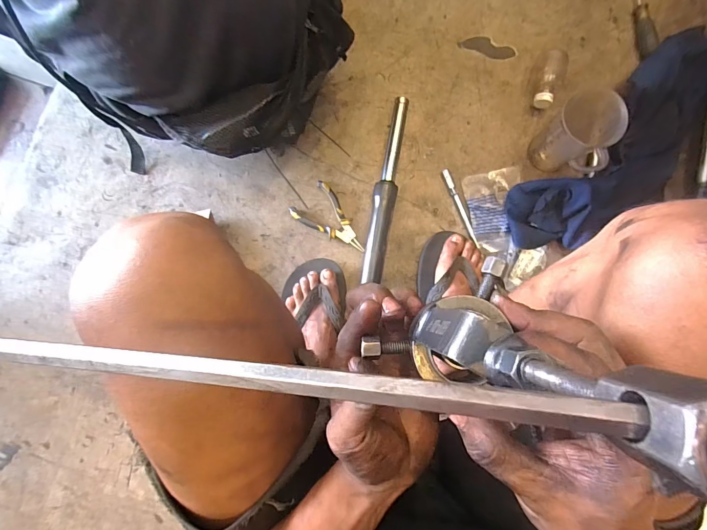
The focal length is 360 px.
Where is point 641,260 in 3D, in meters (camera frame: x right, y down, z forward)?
(0.151, -0.003, 0.191)

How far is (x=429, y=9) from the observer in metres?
0.701

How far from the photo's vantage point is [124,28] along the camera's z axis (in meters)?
0.354

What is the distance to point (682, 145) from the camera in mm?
661

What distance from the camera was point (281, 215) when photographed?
2.179ft

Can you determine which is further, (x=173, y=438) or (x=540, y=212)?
(x=540, y=212)

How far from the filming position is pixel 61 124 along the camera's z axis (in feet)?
2.208

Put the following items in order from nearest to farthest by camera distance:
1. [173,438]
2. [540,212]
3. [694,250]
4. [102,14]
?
1. [694,250]
2. [173,438]
3. [102,14]
4. [540,212]

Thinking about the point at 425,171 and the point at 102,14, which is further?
the point at 425,171

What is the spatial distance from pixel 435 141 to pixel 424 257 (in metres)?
0.221

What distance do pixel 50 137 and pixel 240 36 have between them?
0.501 meters

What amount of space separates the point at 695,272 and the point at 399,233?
19.41 inches

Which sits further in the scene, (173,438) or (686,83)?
(686,83)

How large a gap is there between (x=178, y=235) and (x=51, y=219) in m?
0.635

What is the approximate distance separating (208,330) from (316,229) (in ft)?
1.508

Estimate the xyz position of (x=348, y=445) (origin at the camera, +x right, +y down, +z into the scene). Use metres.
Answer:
(-0.003, 0.103, 0.208)

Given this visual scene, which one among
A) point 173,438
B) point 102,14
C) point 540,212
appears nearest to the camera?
point 173,438

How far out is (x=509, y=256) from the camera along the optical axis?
0.624 metres

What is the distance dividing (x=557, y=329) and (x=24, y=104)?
36.53 inches

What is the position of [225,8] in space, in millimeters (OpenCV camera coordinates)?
(-136, -271, 384)

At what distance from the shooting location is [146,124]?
47.9 centimetres

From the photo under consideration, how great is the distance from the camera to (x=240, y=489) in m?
0.258

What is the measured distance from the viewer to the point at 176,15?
366 millimetres
